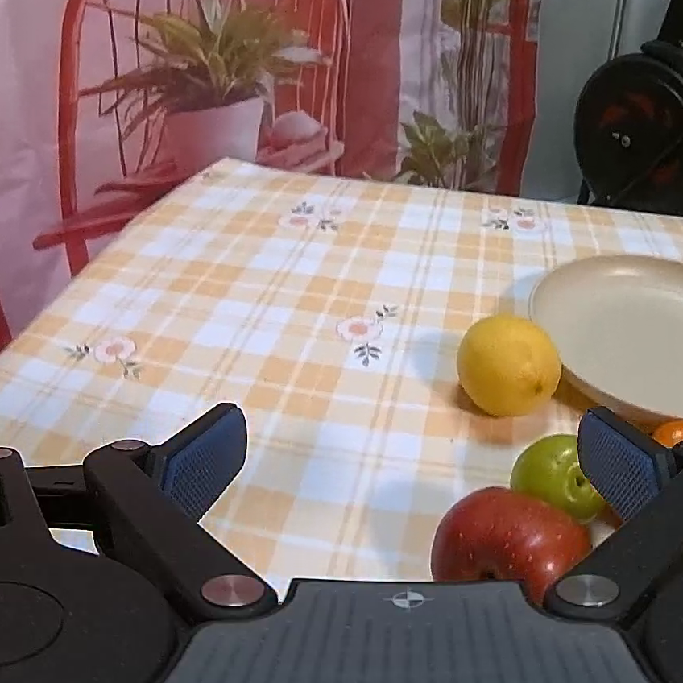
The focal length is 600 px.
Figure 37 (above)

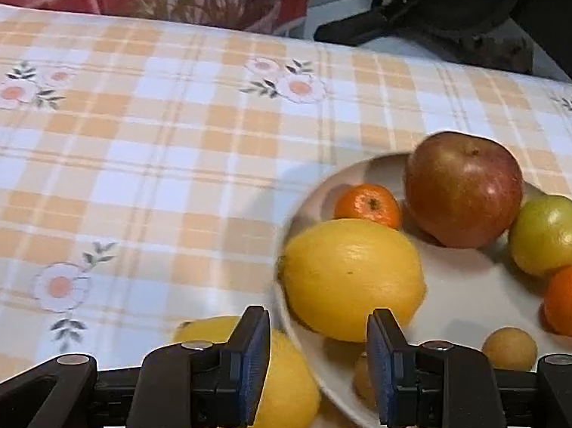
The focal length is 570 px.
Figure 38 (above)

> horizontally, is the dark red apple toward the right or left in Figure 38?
Right.
